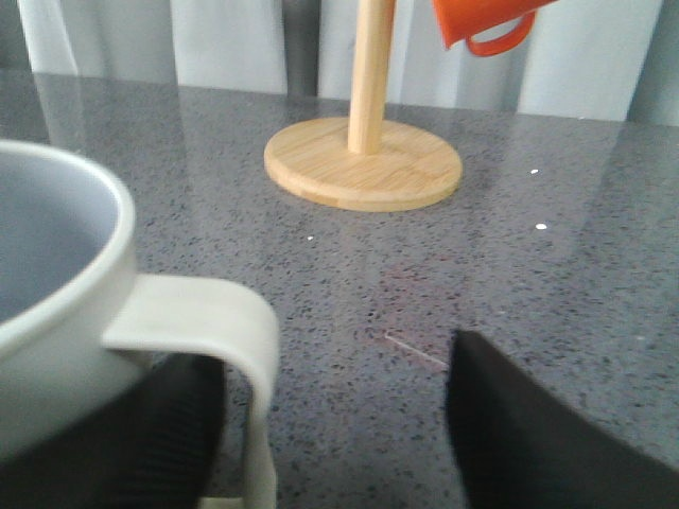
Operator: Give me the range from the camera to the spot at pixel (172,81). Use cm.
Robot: 50.4
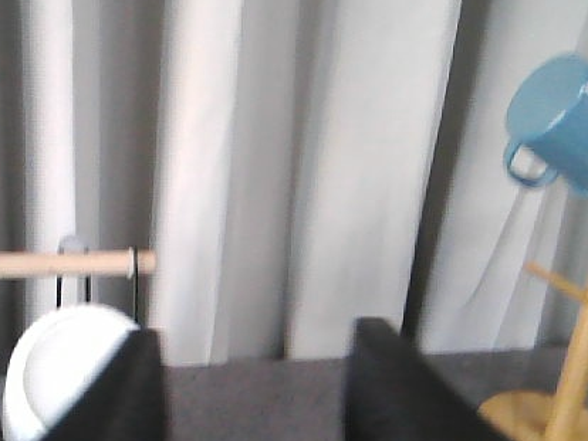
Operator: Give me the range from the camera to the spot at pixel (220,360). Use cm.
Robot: 64.4
